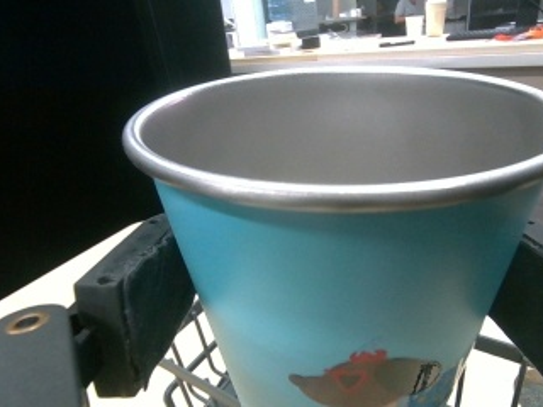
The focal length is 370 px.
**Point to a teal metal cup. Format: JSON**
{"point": [341, 255]}

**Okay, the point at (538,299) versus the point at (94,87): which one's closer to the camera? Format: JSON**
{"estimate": "point at (538,299)"}

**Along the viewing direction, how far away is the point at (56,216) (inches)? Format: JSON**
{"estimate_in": 39.6}

